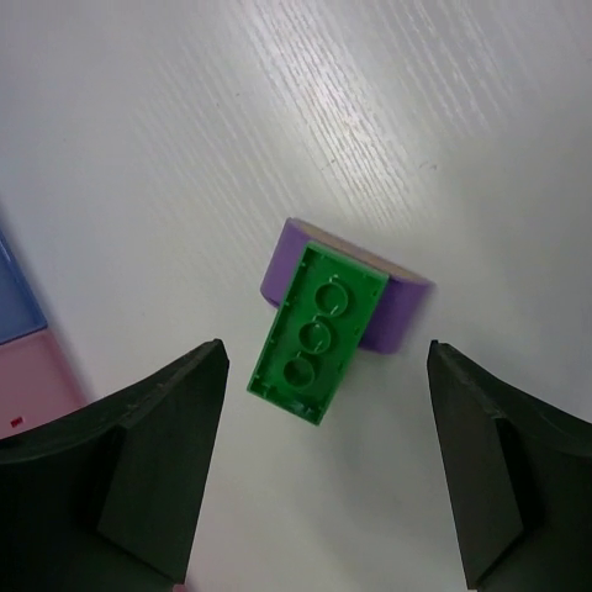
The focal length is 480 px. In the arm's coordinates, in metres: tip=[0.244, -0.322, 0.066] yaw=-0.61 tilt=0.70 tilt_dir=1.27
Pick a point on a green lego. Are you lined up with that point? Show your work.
Green lego: at (333, 296)
Spot straight below the gripper: (348, 331)
Error right in the picture ≈ -0.006 m
Error up in the picture ≈ 0.013 m
Picture right, in the arm's axes = (cos(yaw), sin(yaw)) = (cos(-0.61), sin(-0.61)) = (0.820, -0.573)
Picture up, in the arm's axes = (-sin(yaw), cos(yaw)) = (0.573, 0.820)
Move = error right × picture right + error up × picture up = -0.006 × (0.820, -0.573) + 0.013 × (0.573, 0.820) = (0.003, 0.014) m
Goal = tip + move = (0.244, -0.322) + (0.003, 0.014) = (0.247, -0.308) m
Distance to move = √(0.003² + 0.014²) = 0.014 m
Lined up (within 0.02 m)? 0.014 < 0.02, so yes
